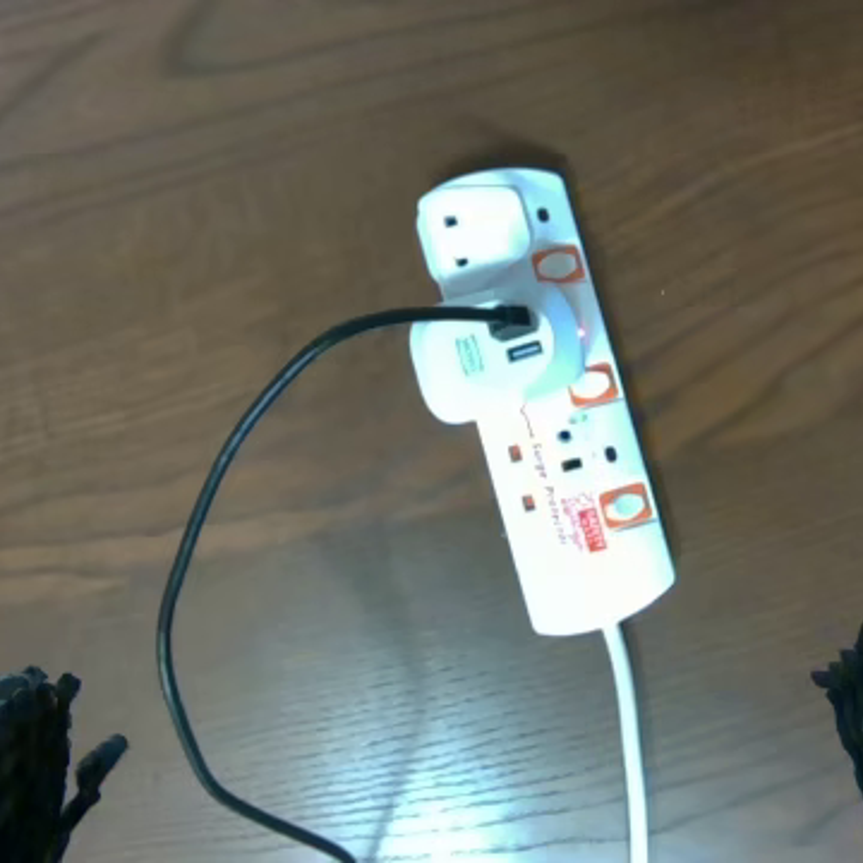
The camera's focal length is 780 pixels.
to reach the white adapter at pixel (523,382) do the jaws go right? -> yep
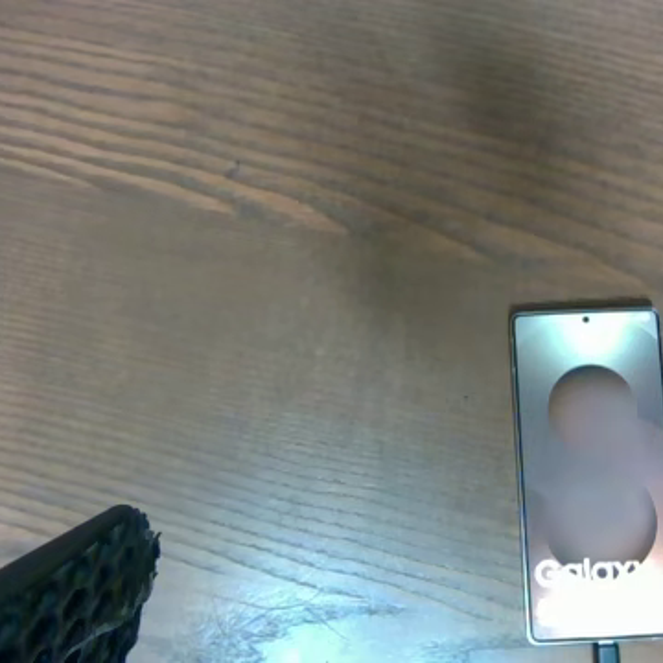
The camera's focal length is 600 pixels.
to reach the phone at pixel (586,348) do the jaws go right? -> yep
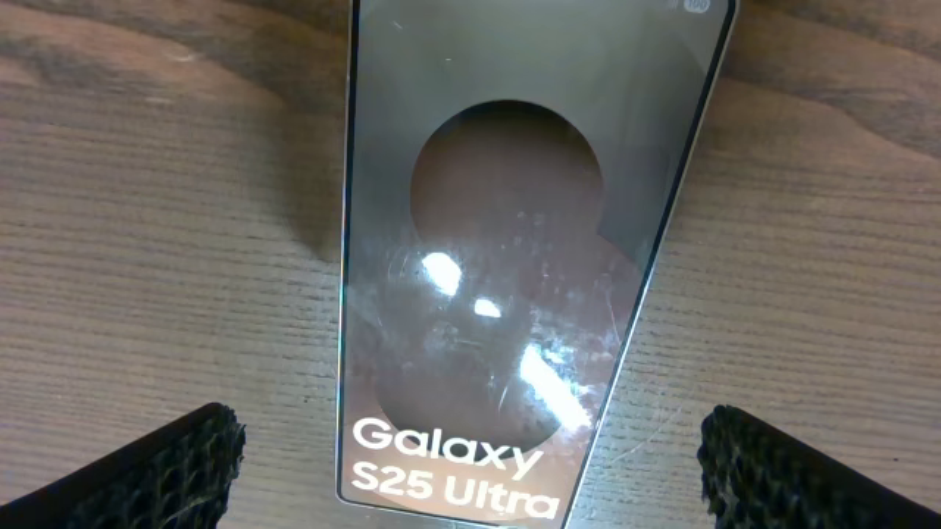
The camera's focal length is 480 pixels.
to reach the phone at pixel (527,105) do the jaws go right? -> yep
